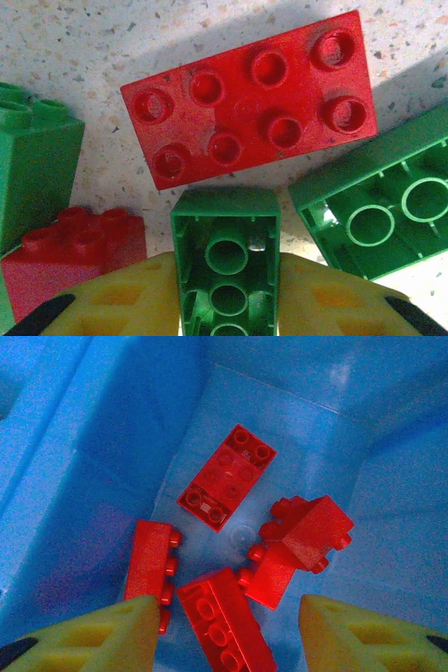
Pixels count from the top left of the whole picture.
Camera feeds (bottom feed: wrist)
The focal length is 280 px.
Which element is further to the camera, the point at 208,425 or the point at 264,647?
the point at 208,425

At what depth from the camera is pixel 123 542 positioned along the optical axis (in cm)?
13.8

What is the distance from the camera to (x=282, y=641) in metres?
0.177

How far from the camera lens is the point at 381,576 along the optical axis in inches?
5.26

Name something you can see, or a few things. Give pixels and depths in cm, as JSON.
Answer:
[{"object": "blue tray", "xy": [71, 413], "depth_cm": 7.6}]

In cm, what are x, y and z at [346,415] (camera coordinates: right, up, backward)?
(8.7, 6.6, -19.6)

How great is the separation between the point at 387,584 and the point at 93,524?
13.1 centimetres

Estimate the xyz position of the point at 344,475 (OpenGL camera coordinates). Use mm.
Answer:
(84, 22, -193)

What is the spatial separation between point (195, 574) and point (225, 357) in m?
0.148

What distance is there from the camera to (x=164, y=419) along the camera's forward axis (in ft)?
0.447

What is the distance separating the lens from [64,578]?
9.1 cm

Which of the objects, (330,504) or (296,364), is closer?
(330,504)

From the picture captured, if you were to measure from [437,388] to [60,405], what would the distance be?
0.170 meters

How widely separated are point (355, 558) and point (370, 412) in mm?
98

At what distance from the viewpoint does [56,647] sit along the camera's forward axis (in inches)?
2.37

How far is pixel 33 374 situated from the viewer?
0.077 m

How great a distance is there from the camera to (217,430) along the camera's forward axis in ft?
0.626

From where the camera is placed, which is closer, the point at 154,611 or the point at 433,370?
the point at 154,611
